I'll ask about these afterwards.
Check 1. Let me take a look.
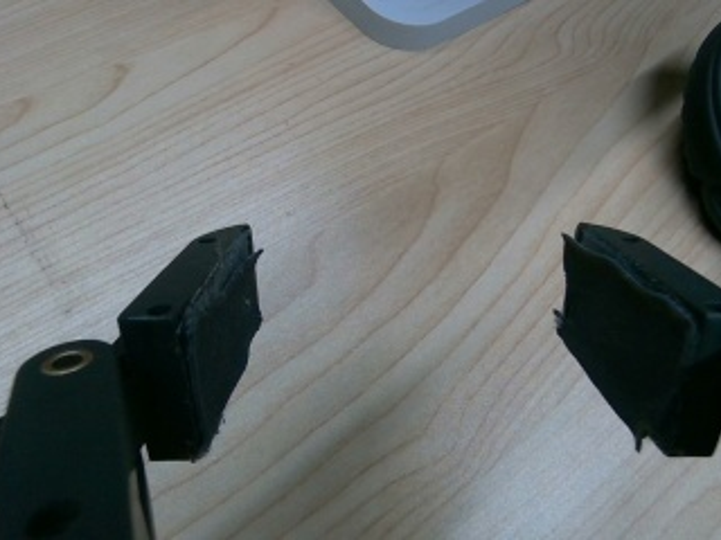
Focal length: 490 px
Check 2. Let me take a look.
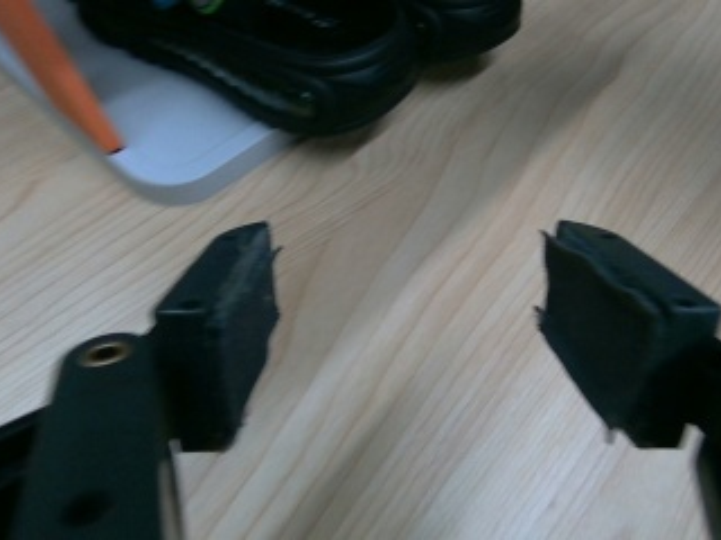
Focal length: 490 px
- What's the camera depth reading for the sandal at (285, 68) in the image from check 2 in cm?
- About 18.0 cm.
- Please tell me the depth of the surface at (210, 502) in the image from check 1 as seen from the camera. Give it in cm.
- About 12.2 cm.
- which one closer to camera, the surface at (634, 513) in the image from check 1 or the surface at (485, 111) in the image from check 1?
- The surface at (634, 513) in the image from check 1.
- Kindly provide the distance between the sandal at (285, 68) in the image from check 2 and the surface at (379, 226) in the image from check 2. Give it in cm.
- About 6.8 cm.
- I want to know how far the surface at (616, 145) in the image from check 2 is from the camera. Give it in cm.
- About 23.2 cm.
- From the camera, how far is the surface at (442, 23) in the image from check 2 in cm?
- About 21.2 cm.
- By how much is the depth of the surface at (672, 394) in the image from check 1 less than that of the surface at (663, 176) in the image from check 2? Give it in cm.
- 15.2 cm.
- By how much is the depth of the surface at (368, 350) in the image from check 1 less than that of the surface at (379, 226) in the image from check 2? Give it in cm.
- 4.9 cm.
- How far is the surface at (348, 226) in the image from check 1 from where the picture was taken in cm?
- About 16.1 cm.
